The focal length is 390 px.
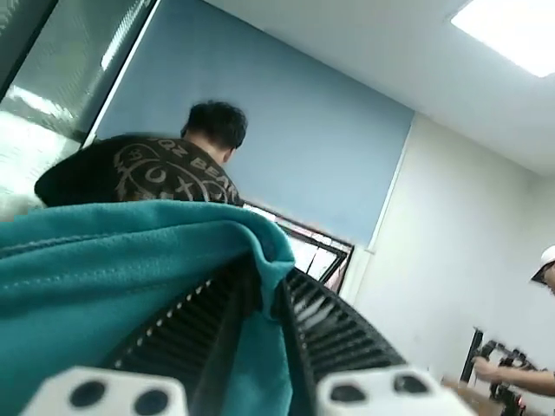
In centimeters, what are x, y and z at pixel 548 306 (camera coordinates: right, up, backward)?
(142.6, -53.9, -203.5)

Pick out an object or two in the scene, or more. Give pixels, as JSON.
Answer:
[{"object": "teal shirt", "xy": [104, 259]}]

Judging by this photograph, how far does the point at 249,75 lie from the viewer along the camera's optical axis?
6.577 ft

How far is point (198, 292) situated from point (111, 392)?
0.04 m

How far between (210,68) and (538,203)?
82.47 inches

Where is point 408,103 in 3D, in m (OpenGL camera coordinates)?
(0.784, 0.567, -2.272)

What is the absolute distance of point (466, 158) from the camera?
233.1cm

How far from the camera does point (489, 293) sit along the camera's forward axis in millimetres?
2239

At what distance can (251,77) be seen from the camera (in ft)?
6.59

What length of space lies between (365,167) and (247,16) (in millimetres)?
998

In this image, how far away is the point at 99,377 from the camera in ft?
0.24

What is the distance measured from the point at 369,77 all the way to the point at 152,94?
3.804 feet

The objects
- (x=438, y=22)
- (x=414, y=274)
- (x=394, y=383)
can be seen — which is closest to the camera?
(x=394, y=383)

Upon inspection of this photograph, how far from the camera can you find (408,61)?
198.8 centimetres

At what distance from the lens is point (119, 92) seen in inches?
70.79

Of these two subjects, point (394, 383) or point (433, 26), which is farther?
point (433, 26)

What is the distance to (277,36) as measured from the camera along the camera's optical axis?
209.3 cm

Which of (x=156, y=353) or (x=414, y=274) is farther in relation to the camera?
(x=414, y=274)
